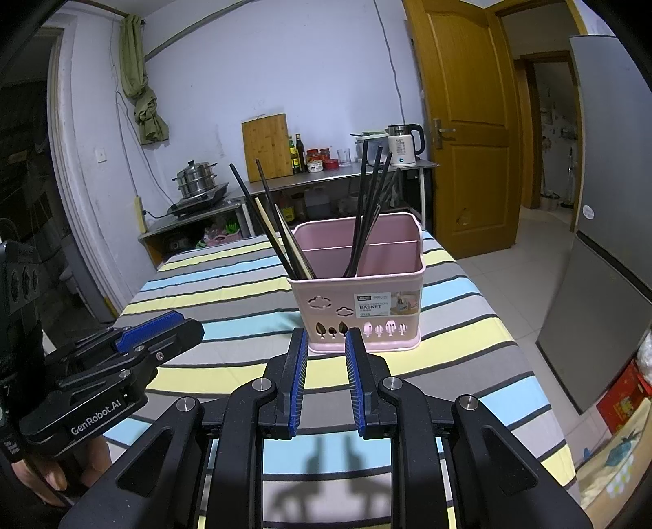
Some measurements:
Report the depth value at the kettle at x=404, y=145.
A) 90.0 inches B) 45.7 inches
B
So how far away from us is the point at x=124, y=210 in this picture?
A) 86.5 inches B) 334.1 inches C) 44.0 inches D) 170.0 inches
C
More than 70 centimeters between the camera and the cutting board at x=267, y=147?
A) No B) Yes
B
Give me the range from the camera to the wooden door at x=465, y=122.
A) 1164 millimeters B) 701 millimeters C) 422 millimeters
A
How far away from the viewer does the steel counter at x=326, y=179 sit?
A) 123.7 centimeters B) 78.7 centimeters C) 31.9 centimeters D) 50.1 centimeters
A
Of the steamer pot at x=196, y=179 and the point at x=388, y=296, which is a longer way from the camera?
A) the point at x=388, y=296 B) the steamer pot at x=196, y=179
B
